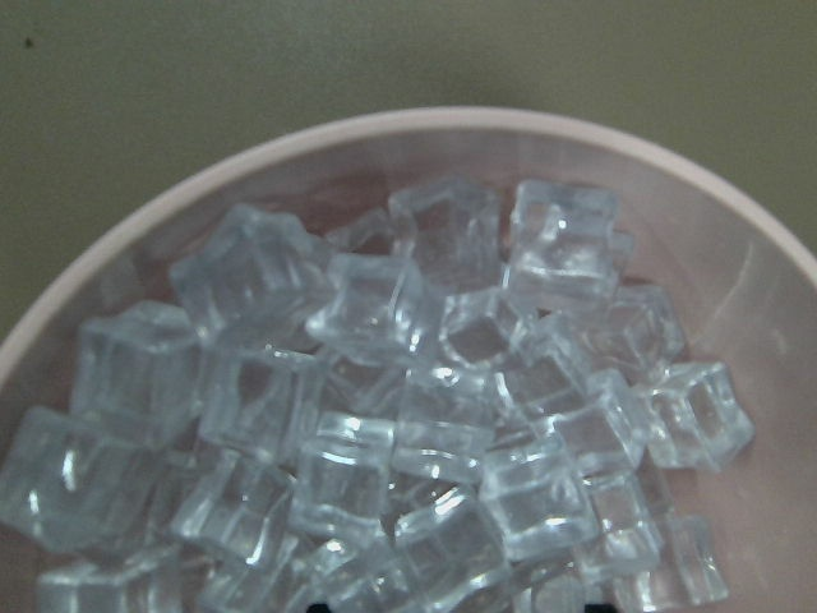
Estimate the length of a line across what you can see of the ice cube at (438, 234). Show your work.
Real size ≈ 2.4 cm
Endpoints: (396, 234), (498, 234)
Size in the image = 498 - 396 = 102 px
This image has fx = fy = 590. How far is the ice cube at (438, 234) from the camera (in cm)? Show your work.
Distance from the camera = focal length · real size / size in the image = 590 · 2.4 / 102 = 13.9 cm
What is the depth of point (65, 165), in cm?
18.4
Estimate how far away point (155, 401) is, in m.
0.11
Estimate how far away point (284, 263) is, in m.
0.12
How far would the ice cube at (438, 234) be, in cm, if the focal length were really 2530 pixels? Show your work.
Distance from the camera = focal length · real size / size in the image = 2530 · 2.4 / 102 = 59.5 cm
